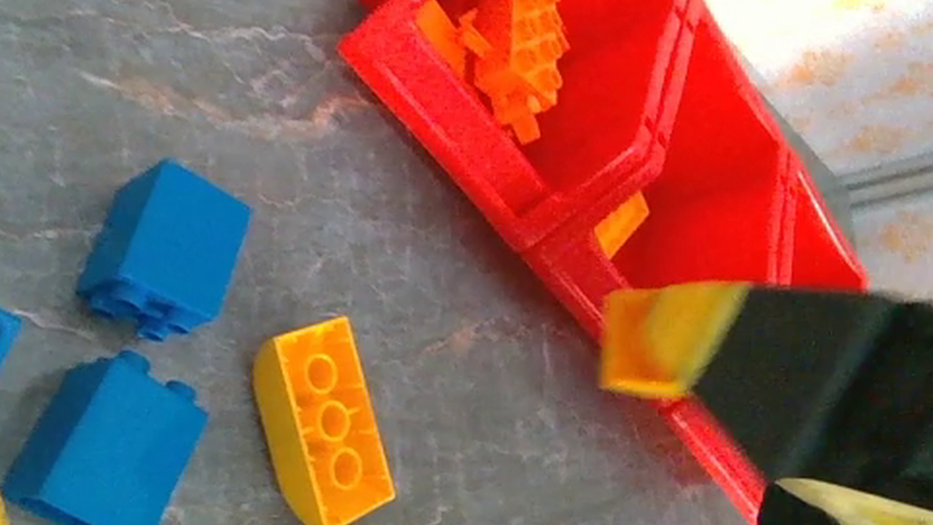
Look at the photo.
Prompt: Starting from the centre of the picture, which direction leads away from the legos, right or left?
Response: Right.

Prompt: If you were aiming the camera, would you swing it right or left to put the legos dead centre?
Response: Left.

